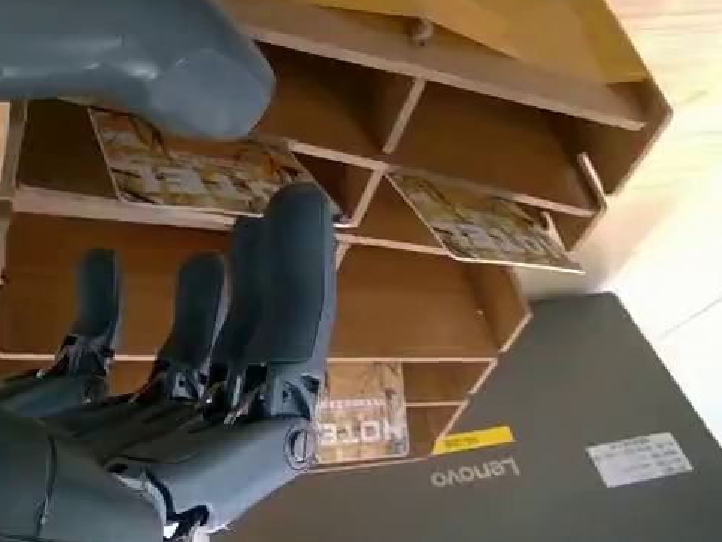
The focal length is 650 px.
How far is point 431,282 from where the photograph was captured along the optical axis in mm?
286

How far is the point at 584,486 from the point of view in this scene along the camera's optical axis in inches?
17.43

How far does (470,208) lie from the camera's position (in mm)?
206

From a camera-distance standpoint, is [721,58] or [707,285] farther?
[707,285]

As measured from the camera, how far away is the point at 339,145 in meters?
0.185

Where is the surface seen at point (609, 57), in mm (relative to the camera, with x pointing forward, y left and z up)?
(238, -83, 72)

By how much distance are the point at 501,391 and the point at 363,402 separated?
24.9 centimetres

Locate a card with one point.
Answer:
[196,170]

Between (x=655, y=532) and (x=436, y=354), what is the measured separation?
0.261 metres

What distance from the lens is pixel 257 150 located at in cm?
17.1

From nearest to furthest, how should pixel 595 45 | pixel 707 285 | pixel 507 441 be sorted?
pixel 595 45, pixel 507 441, pixel 707 285

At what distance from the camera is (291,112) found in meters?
0.182

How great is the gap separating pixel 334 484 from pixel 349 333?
0.206 meters

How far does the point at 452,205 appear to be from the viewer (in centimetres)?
20.1

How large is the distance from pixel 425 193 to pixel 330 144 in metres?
0.034

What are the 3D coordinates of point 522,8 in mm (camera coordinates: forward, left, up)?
(229, -52, 87)

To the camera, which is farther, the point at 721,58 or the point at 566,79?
the point at 721,58

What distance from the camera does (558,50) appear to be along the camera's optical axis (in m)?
0.226
